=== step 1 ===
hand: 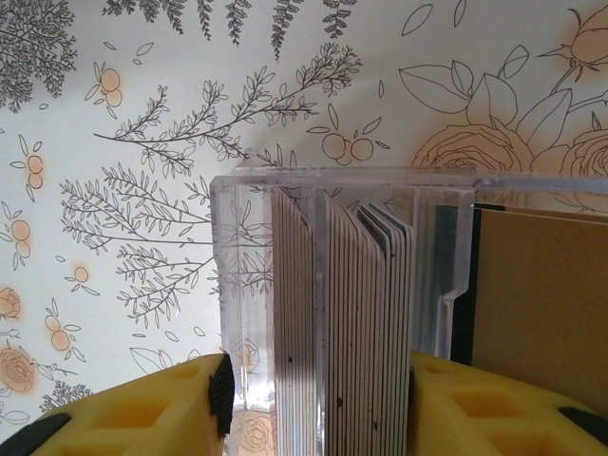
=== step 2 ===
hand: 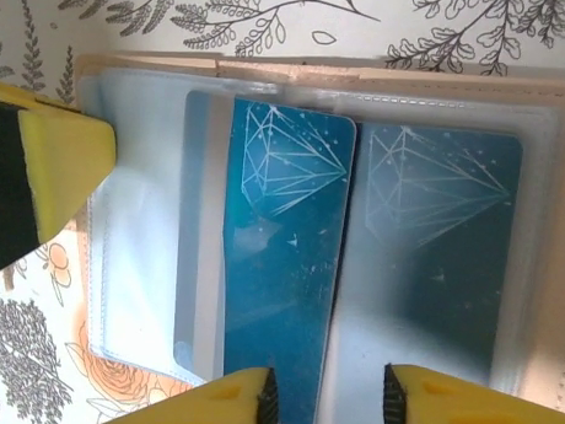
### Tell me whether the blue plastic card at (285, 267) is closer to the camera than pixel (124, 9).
yes

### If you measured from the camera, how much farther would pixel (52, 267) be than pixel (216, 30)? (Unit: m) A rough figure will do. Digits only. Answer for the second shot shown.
0.06

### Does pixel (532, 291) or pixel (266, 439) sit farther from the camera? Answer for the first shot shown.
pixel (266, 439)

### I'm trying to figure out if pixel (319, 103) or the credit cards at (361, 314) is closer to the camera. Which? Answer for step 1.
credit cards at (361, 314)

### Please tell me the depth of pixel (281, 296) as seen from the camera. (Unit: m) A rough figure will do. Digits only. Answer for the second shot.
0.13

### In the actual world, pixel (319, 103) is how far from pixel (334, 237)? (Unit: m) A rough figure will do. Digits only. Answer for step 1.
0.08

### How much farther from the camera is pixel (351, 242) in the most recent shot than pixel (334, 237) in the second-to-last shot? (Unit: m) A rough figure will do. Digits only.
0.05

